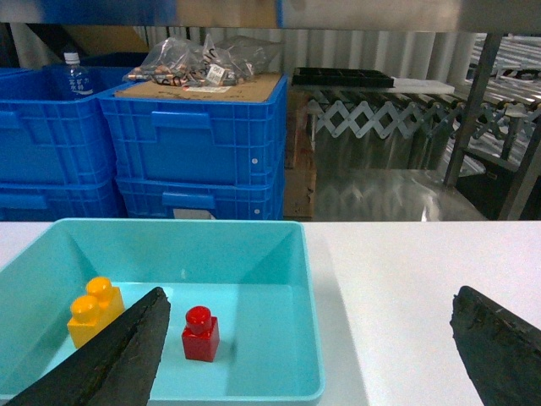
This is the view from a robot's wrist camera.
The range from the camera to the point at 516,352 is 77 millimetres.
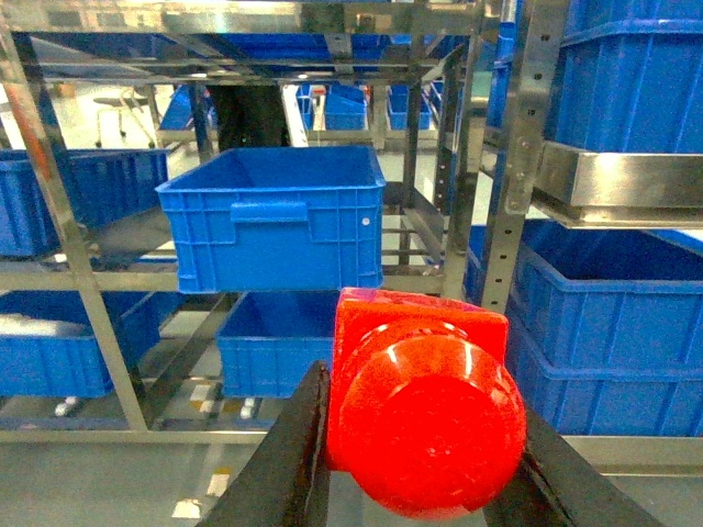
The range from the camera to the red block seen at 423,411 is 65 millimetres.
